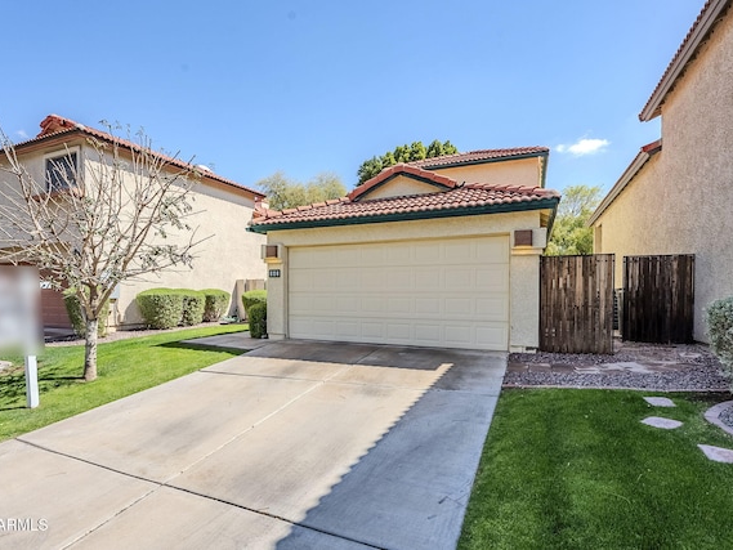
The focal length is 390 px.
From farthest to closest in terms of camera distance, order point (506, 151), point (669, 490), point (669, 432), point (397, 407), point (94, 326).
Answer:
1. point (506, 151)
2. point (94, 326)
3. point (397, 407)
4. point (669, 432)
5. point (669, 490)

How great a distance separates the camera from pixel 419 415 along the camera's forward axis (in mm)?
5218

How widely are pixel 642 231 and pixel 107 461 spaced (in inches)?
666

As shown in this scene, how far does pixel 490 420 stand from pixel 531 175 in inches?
486

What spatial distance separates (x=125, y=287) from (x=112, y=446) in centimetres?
1148

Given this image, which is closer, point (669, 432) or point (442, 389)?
point (669, 432)

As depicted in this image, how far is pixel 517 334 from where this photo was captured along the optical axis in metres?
8.34

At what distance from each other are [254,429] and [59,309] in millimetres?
14680

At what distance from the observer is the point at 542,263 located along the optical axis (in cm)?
838

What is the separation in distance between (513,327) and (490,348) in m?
0.67

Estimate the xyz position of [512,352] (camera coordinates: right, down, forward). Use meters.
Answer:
(3.11, 1.65, 8.37)

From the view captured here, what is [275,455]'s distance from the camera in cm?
438

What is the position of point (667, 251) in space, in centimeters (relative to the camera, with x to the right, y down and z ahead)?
(918, -71, 1193)

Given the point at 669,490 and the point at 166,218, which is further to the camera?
the point at 166,218

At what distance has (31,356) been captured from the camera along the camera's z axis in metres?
6.42

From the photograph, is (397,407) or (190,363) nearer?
(397,407)

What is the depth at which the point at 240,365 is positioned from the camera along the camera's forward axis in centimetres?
816

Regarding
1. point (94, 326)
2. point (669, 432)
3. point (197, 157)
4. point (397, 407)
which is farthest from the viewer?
point (197, 157)

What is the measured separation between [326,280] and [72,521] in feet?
24.3

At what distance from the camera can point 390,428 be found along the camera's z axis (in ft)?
16.0

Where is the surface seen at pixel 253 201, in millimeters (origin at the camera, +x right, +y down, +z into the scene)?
(-5939, -3854, 20588)

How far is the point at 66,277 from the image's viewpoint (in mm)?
7374

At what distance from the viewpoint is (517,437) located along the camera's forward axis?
172 inches
